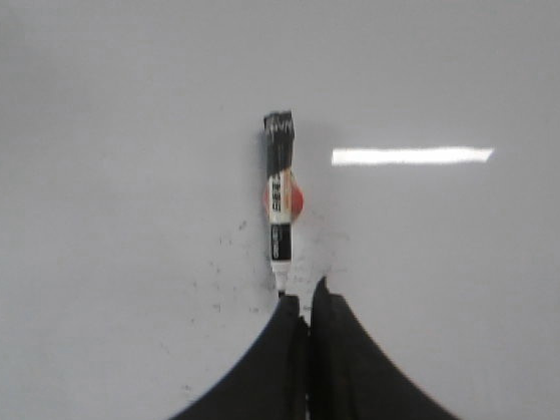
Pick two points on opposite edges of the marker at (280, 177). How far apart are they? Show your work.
Physical size ≈ 12.0 cm
Opposite edges: (278, 113), (285, 284)
Size in pixels = √((285 − 278)² + (284 − 113)²) = 171 px
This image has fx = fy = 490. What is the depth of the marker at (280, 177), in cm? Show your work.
Depth = focal length × physical size / size in pixels = 490 × 12.0 / 171 = 34.4 cm
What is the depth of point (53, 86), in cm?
35.6
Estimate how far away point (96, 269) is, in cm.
37.0
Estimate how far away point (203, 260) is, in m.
0.37
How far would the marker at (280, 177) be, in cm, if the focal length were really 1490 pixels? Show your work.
Depth = focal length × physical size / size in pixels = 1490 × 12.0 / 171 = 104.6 cm
